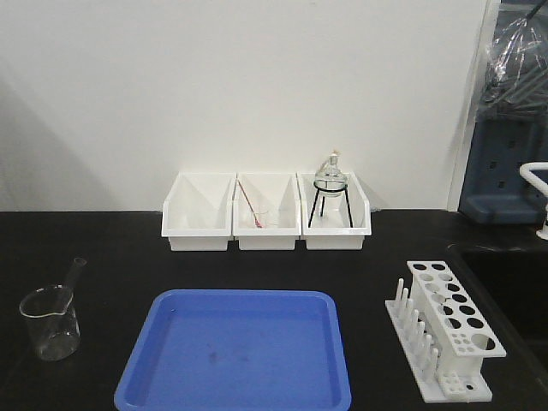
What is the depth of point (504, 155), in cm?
107.8
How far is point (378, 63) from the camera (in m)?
1.020
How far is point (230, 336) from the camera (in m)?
0.734
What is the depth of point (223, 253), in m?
0.974
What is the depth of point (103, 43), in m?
0.996
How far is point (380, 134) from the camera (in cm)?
108.4
